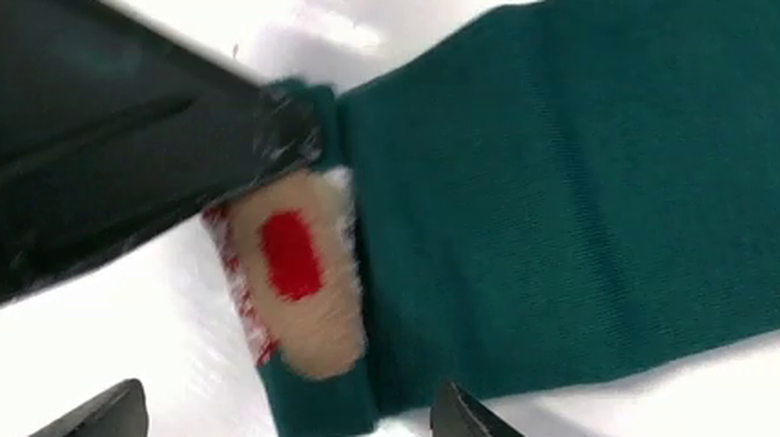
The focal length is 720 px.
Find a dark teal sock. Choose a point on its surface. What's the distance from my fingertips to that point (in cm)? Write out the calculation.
Where the fingertips would meet: pixel (286, 402), depth ≈ 14.9 cm
Dark teal sock: pixel (618, 181), depth ≈ 15.3 cm
Ahead = object depth − fingertip depth = 15.3 − 14.9 = 0.4 cm
Right of the fingertips ≈ 7.1 cm
Down from the fingertips ≈ -4.7 cm
Total distance = √(ahead² + right² + down²) = √(0.4² + 7.1² + (-4.7)²) = 8.5 cm
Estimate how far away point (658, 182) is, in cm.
14.9
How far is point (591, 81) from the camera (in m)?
0.155
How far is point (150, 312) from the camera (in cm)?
23.1
